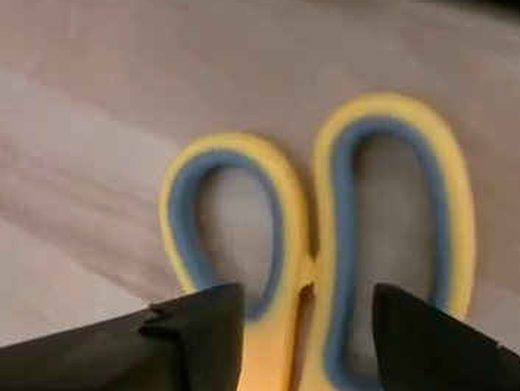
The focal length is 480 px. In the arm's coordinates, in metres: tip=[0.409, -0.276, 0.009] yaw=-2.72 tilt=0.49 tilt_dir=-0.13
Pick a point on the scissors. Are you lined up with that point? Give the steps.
Scissors: pixel (326, 264)
Going straight down, the gripper lands at: (311, 307)
Gap right in the image ≈ 0.004 m
Gap up in the image ≈ 0.010 m
Image right, in the arm's axes = (cos(yaw), sin(yaw)) = (cos(-2.72), sin(-2.72)) = (-0.912, -0.409)
Image up, in the arm's axes = (-sin(yaw), cos(yaw)) = (0.409, -0.912)
Move = gap right × image right + gap up × image up = 0.004 × (-0.912, -0.409) + 0.010 × (0.409, -0.912) = (0.000, -0.011) m
Target = tip + move = (0.409, -0.276) + (0.000, -0.011) = (0.409, -0.287) m
Distance to move = √(0.000² + (-0.011)²) = 0.011 m
Lined up (within 0.02 m)? 0.011 < 0.02, so yes
